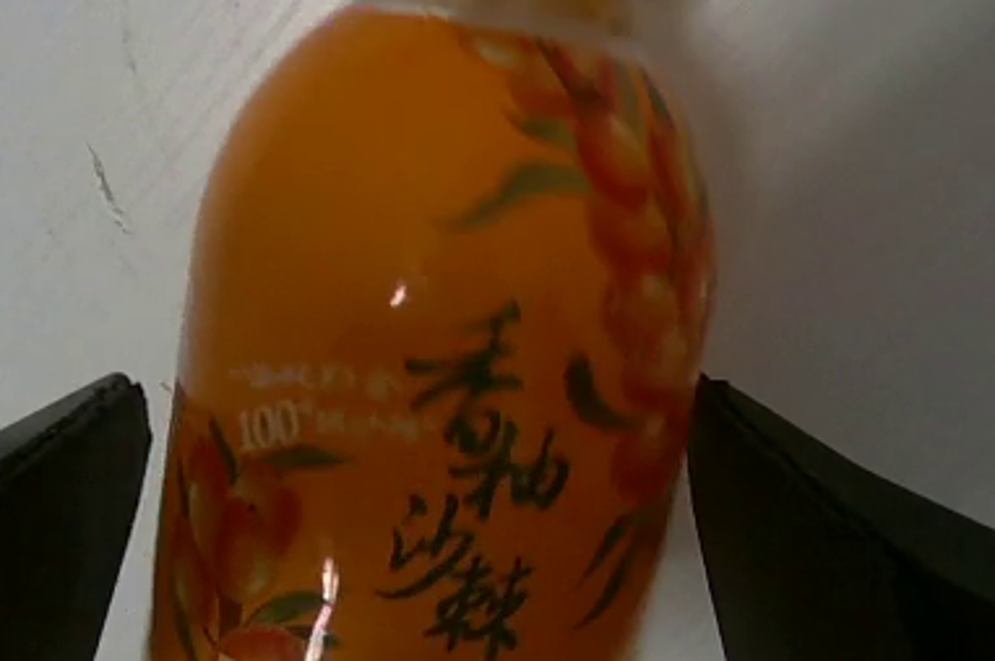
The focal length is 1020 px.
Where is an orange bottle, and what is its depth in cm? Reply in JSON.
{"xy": [433, 407], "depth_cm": 10.3}
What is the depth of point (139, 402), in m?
0.148
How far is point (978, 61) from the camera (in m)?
0.134
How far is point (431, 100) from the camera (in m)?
0.106
